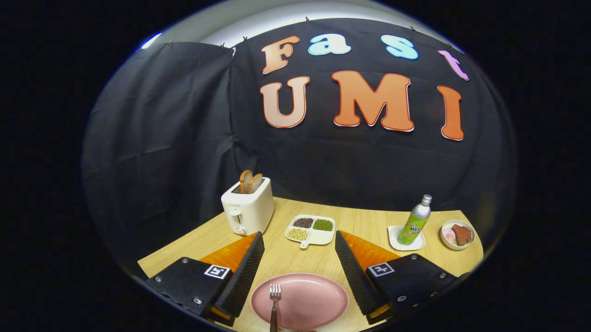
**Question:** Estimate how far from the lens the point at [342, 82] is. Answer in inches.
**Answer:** Around 21.2 inches.

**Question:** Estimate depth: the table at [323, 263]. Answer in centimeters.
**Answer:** It's roughly 33.1 centimeters from the lens.

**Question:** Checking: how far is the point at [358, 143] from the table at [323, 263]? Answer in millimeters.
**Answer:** Close to 543 millimeters.

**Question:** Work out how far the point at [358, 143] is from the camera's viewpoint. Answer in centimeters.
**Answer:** Maybe 61.0 centimeters.

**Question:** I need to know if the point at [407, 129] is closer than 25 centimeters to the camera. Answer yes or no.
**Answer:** No

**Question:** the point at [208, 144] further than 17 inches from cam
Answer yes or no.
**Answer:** Yes

